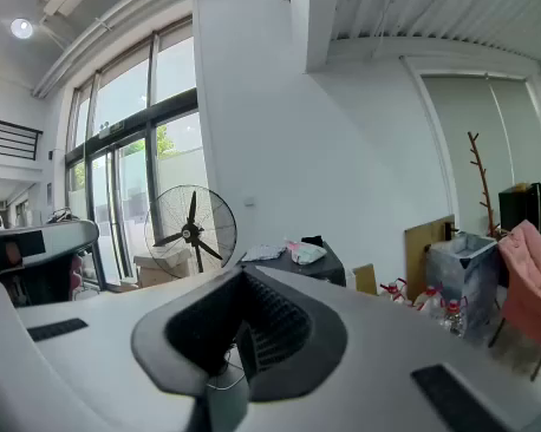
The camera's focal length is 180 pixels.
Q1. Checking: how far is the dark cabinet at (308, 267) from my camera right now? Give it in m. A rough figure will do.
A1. Roughly 1.09 m.

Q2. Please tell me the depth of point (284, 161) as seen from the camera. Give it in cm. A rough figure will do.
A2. Somewhere near 188 cm.

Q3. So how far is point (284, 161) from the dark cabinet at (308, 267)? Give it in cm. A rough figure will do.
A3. Approximately 120 cm.

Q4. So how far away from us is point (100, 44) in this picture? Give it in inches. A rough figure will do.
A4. Roughly 74 in from the viewpoint.

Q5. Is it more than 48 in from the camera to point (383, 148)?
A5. Yes

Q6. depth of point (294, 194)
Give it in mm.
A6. 1919 mm, roughly.

